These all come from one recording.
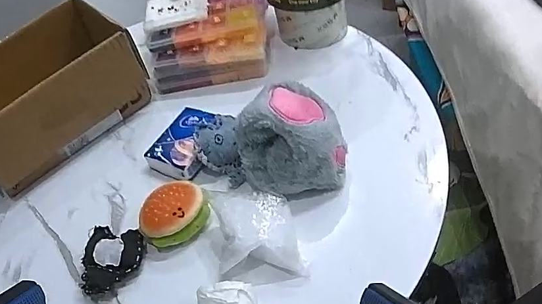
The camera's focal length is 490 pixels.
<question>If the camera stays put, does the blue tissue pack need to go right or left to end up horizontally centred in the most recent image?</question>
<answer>right</answer>
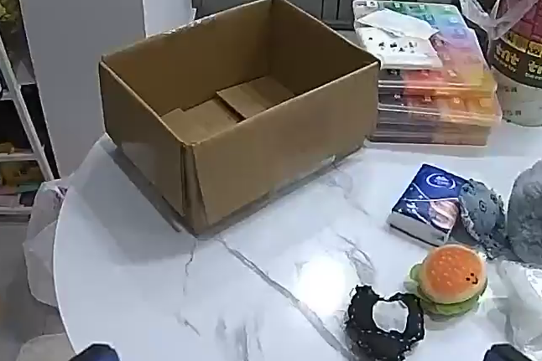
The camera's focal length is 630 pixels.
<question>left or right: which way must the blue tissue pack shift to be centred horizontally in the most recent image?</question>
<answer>left</answer>
